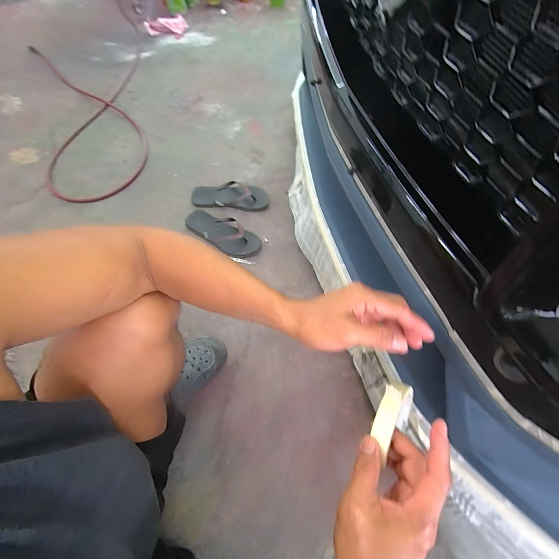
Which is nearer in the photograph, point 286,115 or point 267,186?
point 267,186

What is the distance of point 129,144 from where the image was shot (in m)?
1.038

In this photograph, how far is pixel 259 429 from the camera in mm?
603

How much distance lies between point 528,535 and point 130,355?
0.619 m

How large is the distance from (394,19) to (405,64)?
0.169ft

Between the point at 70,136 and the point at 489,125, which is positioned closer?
the point at 489,125

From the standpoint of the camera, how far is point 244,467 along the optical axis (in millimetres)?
567

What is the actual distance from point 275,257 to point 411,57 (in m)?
0.565

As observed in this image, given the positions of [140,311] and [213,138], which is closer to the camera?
[140,311]

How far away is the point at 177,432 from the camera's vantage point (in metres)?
0.510

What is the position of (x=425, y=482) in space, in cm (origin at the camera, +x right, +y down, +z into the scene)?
(12.4, 17.3, 21.9)

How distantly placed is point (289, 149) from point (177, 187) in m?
0.444

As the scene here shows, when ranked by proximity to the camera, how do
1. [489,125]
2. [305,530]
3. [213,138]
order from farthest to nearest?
1. [213,138]
2. [305,530]
3. [489,125]

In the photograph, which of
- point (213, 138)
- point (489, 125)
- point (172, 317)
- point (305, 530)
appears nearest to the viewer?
point (489, 125)

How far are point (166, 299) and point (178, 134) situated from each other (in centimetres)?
97.8

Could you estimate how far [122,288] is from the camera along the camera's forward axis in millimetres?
266

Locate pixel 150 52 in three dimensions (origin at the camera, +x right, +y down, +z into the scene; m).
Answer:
(-0.668, -1.177, 1.340)

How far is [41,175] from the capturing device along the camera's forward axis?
0.973 m

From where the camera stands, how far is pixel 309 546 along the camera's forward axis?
0.517 meters

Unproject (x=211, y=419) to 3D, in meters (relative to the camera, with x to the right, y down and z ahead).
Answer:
(-0.162, 0.335, 0.622)

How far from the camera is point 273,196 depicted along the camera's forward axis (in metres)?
0.950

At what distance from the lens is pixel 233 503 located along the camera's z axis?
54.1 centimetres

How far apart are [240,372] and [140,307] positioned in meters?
0.426
